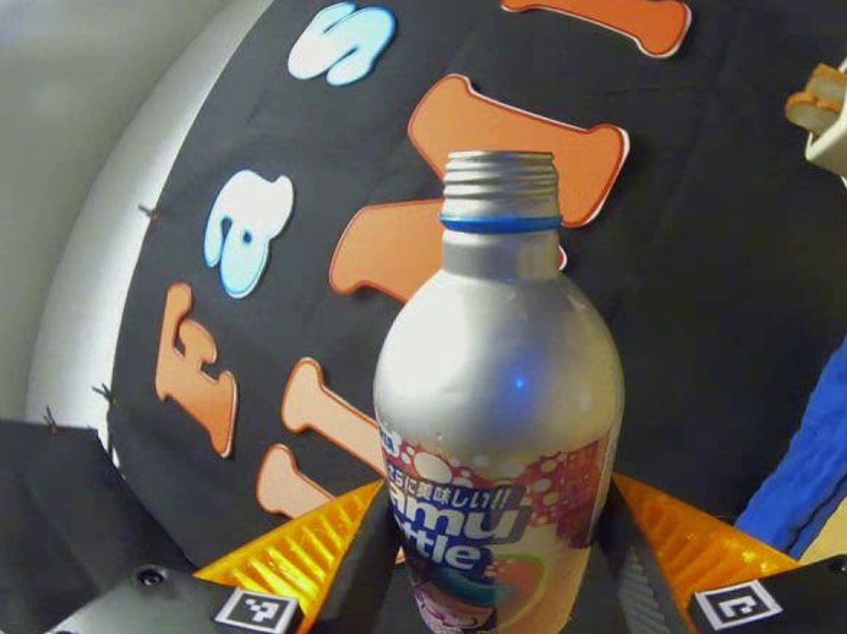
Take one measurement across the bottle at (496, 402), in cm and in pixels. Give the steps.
Actual size ≈ 5.8 cm
Endpoints: (375, 402), (622, 402)
Size in the image = 622 - 375 = 247 px
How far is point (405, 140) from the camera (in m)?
0.59
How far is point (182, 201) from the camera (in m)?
0.78
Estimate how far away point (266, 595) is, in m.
0.07
